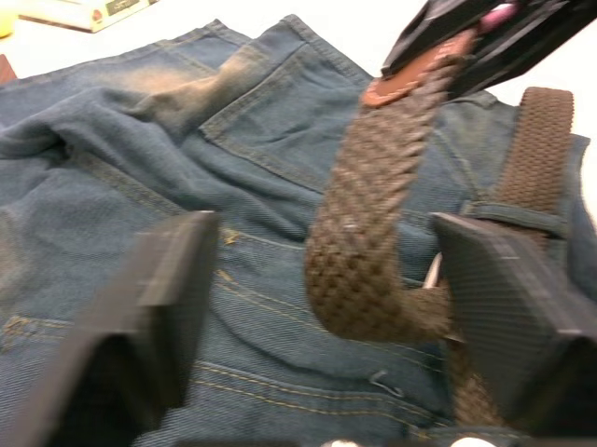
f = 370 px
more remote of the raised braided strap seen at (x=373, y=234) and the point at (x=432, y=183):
the point at (x=432, y=183)
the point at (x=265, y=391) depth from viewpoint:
16.3 centimetres
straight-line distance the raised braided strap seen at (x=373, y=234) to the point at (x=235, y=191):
17.1 centimetres
